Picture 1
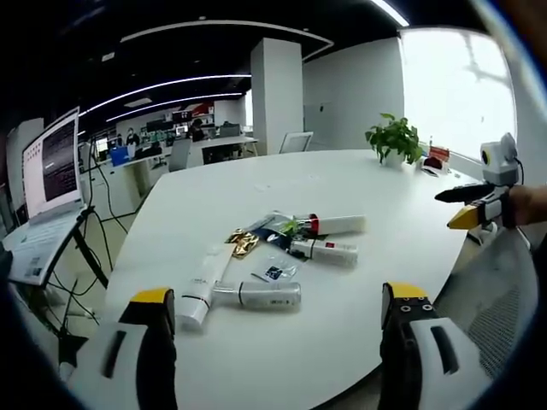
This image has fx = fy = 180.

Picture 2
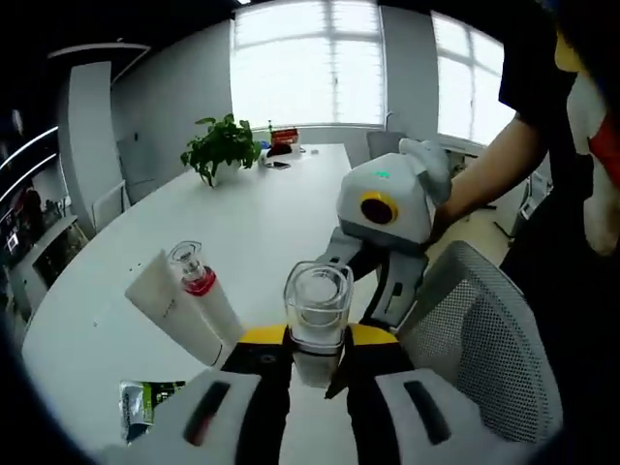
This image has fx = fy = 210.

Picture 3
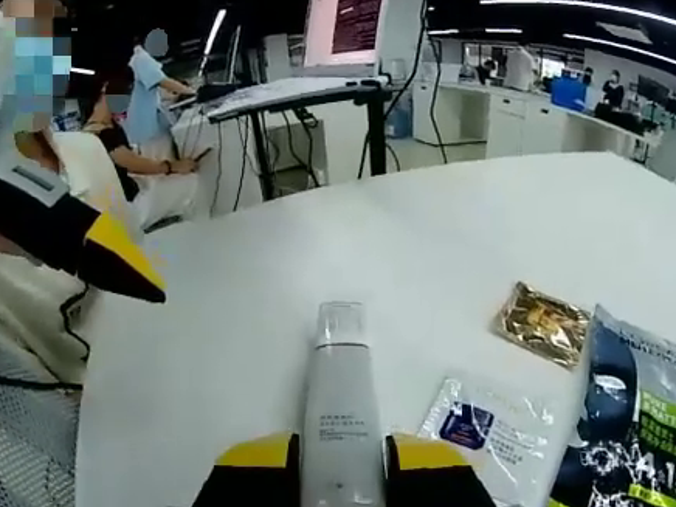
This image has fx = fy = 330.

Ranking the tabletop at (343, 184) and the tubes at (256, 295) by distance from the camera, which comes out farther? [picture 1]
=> The tabletop
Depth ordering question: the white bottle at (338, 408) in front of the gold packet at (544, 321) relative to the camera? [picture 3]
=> Yes
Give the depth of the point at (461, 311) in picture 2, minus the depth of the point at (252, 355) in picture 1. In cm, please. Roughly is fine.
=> 3 centimetres
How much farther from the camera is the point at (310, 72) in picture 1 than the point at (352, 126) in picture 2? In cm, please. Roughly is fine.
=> 107 centimetres
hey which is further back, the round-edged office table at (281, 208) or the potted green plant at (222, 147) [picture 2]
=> The potted green plant
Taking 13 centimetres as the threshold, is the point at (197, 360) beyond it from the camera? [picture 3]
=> Yes
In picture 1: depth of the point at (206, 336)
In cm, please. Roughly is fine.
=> 18 centimetres
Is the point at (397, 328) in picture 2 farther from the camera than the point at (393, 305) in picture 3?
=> No
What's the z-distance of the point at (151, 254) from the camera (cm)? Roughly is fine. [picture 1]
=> 32 centimetres
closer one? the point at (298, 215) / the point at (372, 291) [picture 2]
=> The point at (372, 291)
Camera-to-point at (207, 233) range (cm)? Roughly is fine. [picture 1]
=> 40 centimetres
